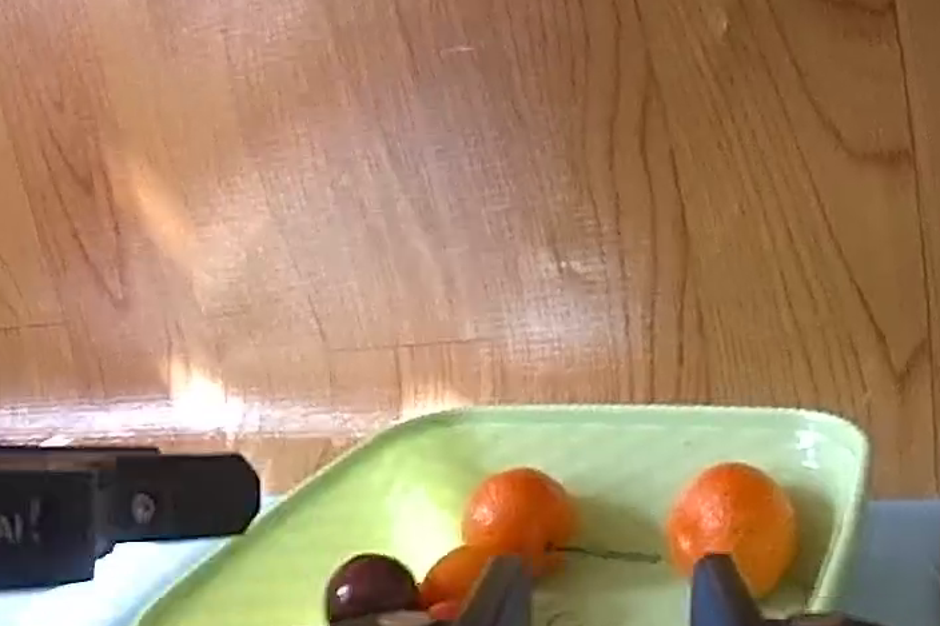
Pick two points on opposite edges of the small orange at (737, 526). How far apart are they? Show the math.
Physical size ≈ 3.9 cm
Edges: (674, 506), (797, 545)
Apparent size = √((797 - 674)² + (545 - 506)²) = 129 px
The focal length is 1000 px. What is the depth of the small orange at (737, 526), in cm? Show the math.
Depth = focal length × physical size / apparent size = 1000 × 3.9 / 129 = 30.2 cm
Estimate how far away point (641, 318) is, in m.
0.403
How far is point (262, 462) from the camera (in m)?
0.461
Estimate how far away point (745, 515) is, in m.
0.284
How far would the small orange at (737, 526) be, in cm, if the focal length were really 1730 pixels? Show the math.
Depth = focal length × physical size / apparent size = 1730 × 3.9 / 129 = 52.3 cm
